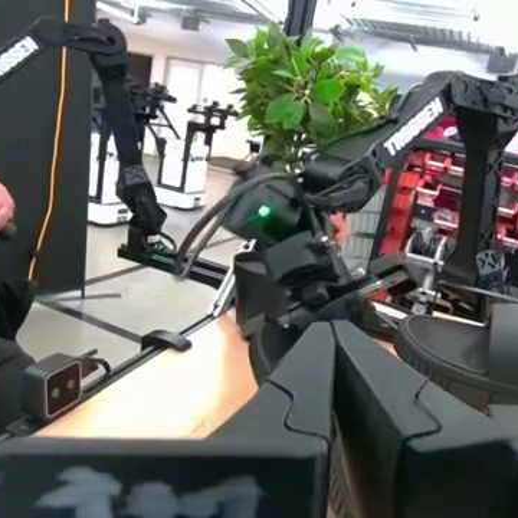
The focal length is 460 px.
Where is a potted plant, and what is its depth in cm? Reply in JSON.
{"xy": [312, 95], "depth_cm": 53.7}
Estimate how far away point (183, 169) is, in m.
3.556
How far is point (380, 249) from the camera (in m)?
2.330
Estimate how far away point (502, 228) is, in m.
1.913
